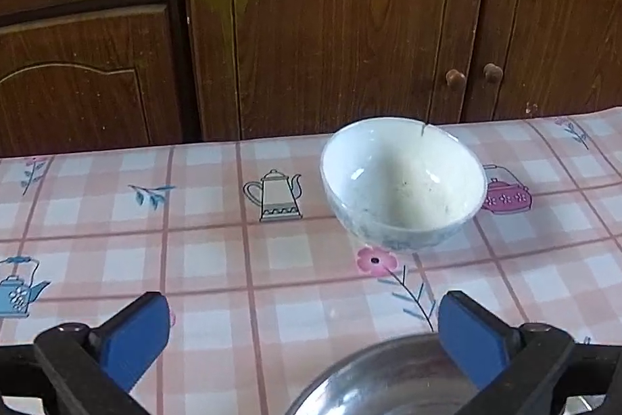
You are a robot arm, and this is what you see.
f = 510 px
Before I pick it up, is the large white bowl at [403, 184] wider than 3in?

yes

